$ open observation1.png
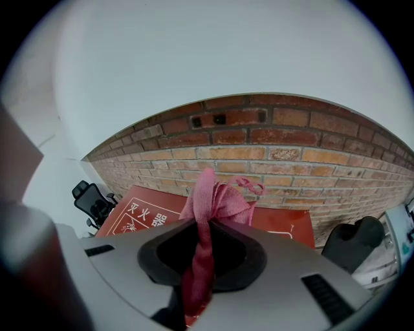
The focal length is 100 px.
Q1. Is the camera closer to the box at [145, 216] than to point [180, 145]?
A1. Yes.

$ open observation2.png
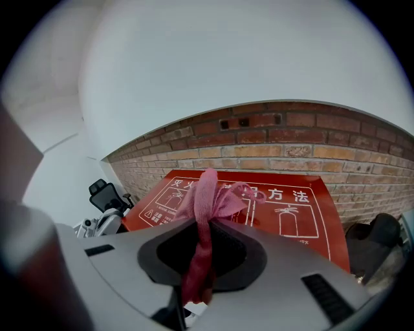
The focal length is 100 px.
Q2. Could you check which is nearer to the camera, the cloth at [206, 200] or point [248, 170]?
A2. cloth at [206, 200]

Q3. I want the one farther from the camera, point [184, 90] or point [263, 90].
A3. point [184, 90]

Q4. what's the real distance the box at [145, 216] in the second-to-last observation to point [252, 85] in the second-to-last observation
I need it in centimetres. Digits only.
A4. 26.2

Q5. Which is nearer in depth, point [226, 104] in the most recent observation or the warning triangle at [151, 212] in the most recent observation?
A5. warning triangle at [151, 212] in the most recent observation

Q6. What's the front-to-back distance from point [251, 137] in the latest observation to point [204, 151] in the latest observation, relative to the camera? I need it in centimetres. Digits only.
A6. 12.9

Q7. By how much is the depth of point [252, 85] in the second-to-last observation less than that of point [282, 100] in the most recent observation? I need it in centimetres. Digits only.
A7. 5.6

